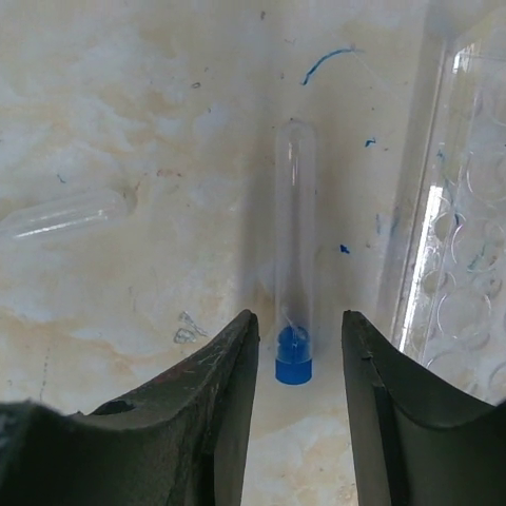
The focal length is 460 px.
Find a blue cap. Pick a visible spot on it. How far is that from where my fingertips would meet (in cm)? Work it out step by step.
Where the fingertips would meet: at (302, 319), depth ≈ 14.9 cm
Blue cap: at (293, 342), depth ≈ 15.5 cm
Ahead = object depth - fingertip depth = 15.5 - 14.9 = 0.6 cm
Right of the fingertips ≈ -0.3 cm
Down from the fingertips ≈ 0.9 cm
Straight-line distance = sqrt(ahead^2 + right^2 + down^2) = sqrt(0.6^2 + (-0.3)^2 + 0.9^2) = 1.1 cm
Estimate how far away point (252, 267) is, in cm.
15.4
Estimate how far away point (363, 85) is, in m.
0.14
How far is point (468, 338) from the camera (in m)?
0.16
